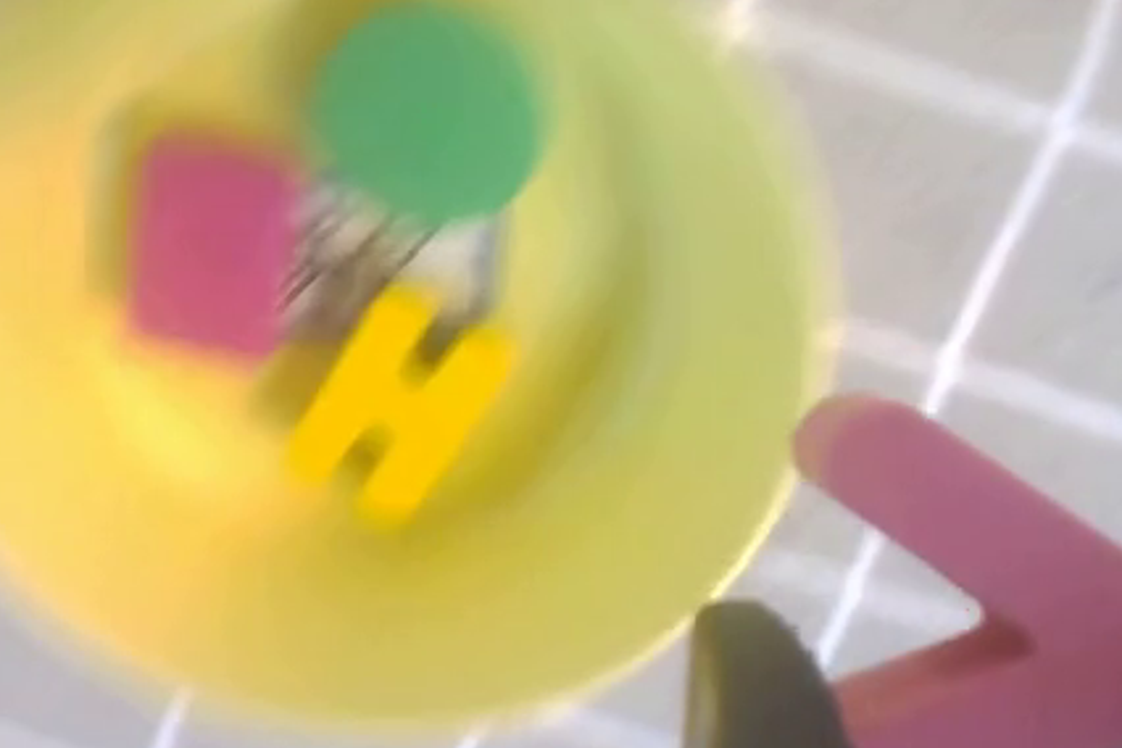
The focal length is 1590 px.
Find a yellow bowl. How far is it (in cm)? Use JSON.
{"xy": [109, 464], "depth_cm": 24.3}
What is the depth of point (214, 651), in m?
0.226
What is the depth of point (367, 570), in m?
0.246
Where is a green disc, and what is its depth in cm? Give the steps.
Position in the image: (425, 96)
Edge pixels: (333, 51), (528, 176)
Span in the image = √((528 - 333)² + (176 - 51)²) = 232 px
Physical span ≈ 3.3 cm
Depth = focal length · physical span / span in the image = 1590 · 3.3 / 232 = 22.6 cm
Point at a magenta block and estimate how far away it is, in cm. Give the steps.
Position in the image: (214, 198)
Edge pixels: (195, 347), (227, 141)
Span in the image = √((227 - 195)² + (347 - 141)²) = 208 px
Physical span ≈ 3.1 cm
Depth = focal length · physical span / span in the image = 1590 · 3.1 / 208 = 23.7 cm
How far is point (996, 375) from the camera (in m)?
0.245
